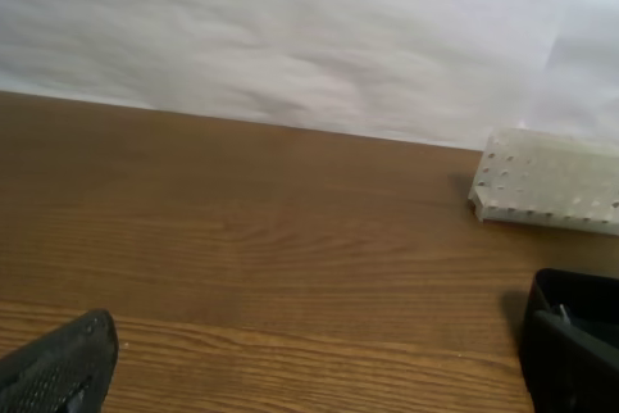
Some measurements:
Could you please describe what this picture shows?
The picture shows a mostly bare brown tabletop in front of a white backdrop, with a pale perforated object and a black container at the right and dark gripper fingers at the lower edges.
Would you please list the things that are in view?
In view are a brown wooden table, a pale object with small holes, a black open container, a white backdrop and dark gripper fingers.
Quick one: is the white rack at column 561, row 182 leftward of the tool tip?
No
From the tips of the fingers, how far forward along the approach axis is the white rack at column 561, row 182?
Approx. 35.1 centimetres
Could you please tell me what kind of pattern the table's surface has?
The table's surface has a wood grain pattern.
